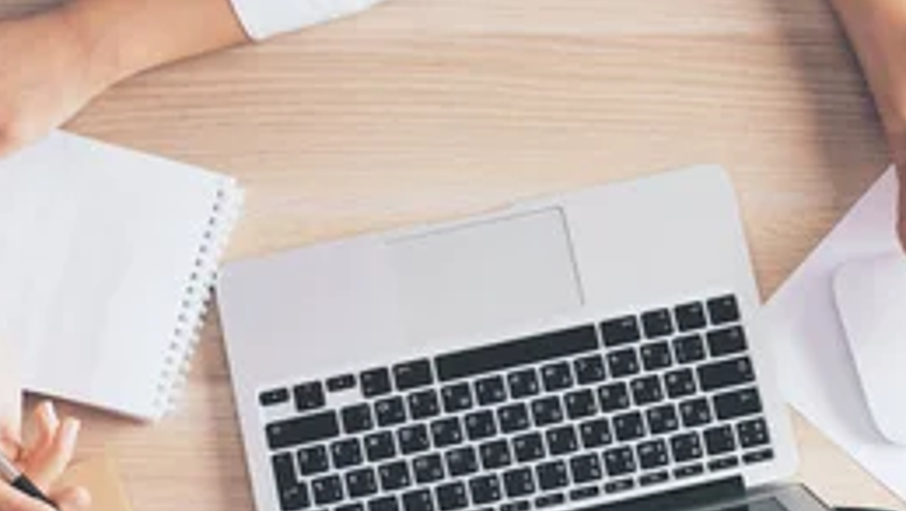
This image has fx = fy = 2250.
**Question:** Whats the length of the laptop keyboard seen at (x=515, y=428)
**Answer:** Approximately 0.28 m.

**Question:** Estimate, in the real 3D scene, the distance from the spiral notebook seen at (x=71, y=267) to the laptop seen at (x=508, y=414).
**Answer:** I get 0.26 m.

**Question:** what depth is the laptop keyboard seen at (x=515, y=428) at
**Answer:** Depth: 1.27 m.

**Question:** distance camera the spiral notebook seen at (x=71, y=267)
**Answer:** Estimated at 1.28 m.

